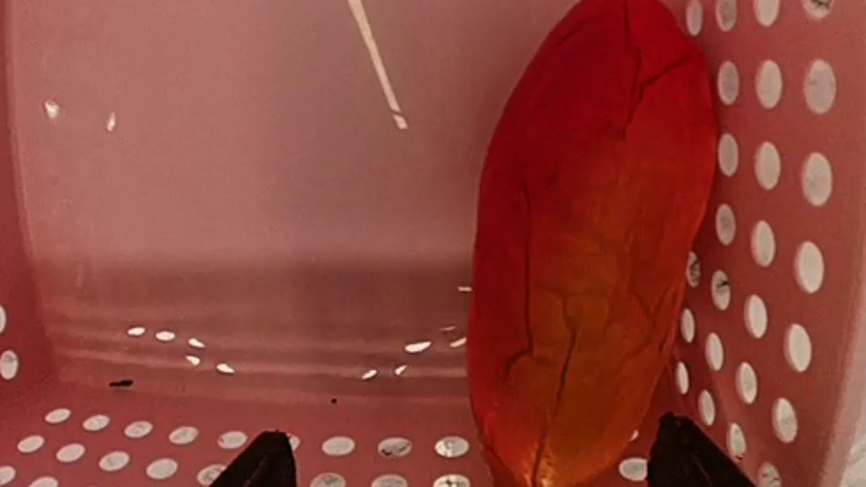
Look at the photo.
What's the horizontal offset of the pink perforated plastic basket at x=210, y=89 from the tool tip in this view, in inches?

left 3

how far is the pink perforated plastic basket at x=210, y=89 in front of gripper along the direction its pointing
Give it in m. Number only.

0.08

